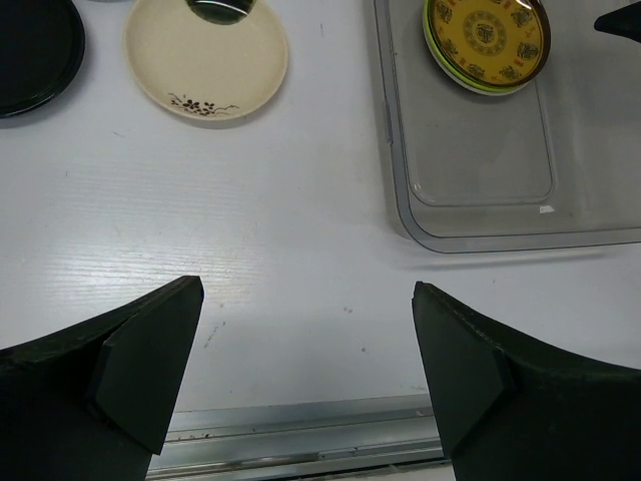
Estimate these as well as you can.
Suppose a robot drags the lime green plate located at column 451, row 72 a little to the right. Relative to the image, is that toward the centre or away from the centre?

Away from the centre

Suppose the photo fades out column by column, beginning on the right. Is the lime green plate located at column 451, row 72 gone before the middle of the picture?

Yes

